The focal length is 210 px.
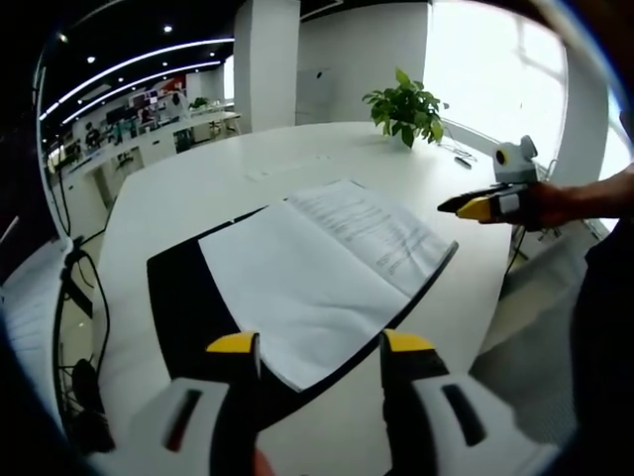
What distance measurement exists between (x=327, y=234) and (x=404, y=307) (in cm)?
16.7

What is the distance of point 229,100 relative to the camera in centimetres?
472.6

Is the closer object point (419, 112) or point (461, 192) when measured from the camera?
point (461, 192)

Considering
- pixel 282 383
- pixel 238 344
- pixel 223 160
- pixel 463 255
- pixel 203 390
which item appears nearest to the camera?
pixel 203 390

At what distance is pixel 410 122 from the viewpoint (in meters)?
0.744

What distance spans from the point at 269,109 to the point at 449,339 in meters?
3.028

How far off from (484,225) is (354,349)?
459mm

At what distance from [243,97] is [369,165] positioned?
8.589 ft

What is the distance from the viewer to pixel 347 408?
0.153 m

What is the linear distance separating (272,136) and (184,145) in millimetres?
3819

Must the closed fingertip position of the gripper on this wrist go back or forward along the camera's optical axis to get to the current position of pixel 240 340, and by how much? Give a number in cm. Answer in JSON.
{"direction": "back", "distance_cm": 2.4}

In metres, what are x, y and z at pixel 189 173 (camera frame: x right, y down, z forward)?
(-0.425, -0.213, 0.564)

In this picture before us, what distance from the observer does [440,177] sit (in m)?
0.619

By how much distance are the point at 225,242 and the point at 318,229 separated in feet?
0.518

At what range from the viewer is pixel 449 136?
183.4 cm

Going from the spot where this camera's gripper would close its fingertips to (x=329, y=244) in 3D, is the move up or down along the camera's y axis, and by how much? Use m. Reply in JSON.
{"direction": "up", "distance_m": 0.049}

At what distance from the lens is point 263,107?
2.333 metres

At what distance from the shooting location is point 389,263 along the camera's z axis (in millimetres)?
292

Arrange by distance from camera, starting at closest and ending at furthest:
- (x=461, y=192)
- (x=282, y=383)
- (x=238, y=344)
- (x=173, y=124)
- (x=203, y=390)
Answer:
(x=203, y=390) → (x=238, y=344) → (x=282, y=383) → (x=461, y=192) → (x=173, y=124)

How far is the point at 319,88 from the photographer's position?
8.879 feet

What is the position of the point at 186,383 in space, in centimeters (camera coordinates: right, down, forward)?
(-4.8, 5.2, 5.0)

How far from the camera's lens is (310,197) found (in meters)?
0.422

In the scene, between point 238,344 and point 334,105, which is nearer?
point 238,344

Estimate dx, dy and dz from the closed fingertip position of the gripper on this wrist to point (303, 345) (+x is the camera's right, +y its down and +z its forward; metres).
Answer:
(-0.021, 0.056, 0.087)

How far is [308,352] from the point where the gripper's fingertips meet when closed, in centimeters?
10.4

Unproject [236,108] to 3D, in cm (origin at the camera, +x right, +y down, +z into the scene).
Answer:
(-122.3, -190.4, 246.2)

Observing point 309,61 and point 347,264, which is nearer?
point 347,264
